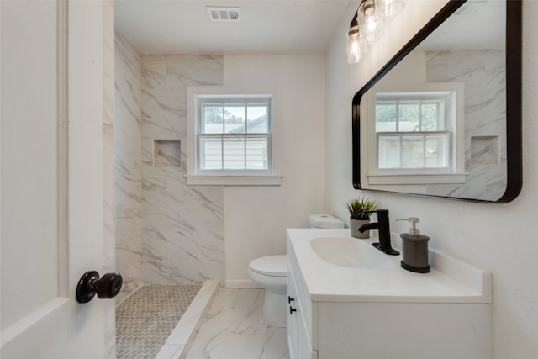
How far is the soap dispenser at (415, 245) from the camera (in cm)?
74.6
